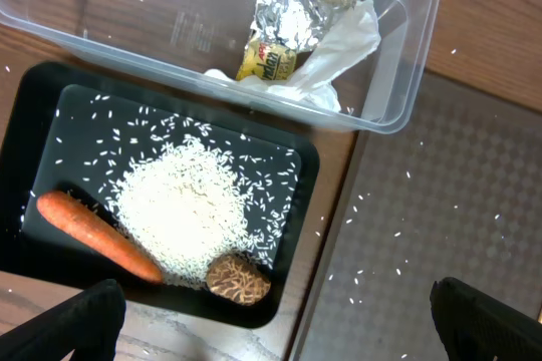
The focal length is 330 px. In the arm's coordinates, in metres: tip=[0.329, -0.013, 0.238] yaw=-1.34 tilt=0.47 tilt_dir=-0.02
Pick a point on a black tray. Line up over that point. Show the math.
Black tray: at (23, 247)
Where the gripper would land: (247, 212)
Gap right in the picture ≈ -0.220 m
Gap up in the picture ≈ -0.036 m
Picture right, in the arm's axes = (cos(yaw), sin(yaw)) = (cos(-1.34), sin(-1.34)) = (0.229, -0.973)
Picture up, in the arm's axes = (-sin(yaw), cos(yaw)) = (0.973, 0.229)
Move = gap right × picture right + gap up × picture up = -0.220 × (0.229, -0.973) + (-0.036) × (0.973, 0.229) = (-0.085, 0.206) m
New position = tip + move = (0.329, -0.013) + (-0.085, 0.206) = (0.244, 0.193) m
Distance to move = √((-0.085)² + 0.206²) = 0.223 m
Lined up before the move (within 0.02 m)? 0.223 ≥ 0.02, so no
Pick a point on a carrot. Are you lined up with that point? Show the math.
Carrot: at (66, 214)
Where the gripper would land: (247, 212)
Gap right in the picture ≈ -0.167 m
Gap up in the picture ≈ 0.000 m
Picture right, in the arm's axes = (cos(yaw), sin(yaw)) = (cos(-1.34), sin(-1.34)) = (0.229, -0.973)
Picture up, in the arm's axes = (-sin(yaw), cos(yaw)) = (0.973, 0.229)
Move = gap right × picture right + gap up × picture up = -0.167 × (0.229, -0.973) + 0.000 × (0.973, 0.229) = (-0.038, 0.162) m
New position = tip + move = (0.329, -0.013) + (-0.038, 0.162) = (0.291, 0.149) m
Distance to move = √((-0.038)² + 0.162²) = 0.166 m
Lined up (within 0.02 m)? 0.166 ≥ 0.02, so no
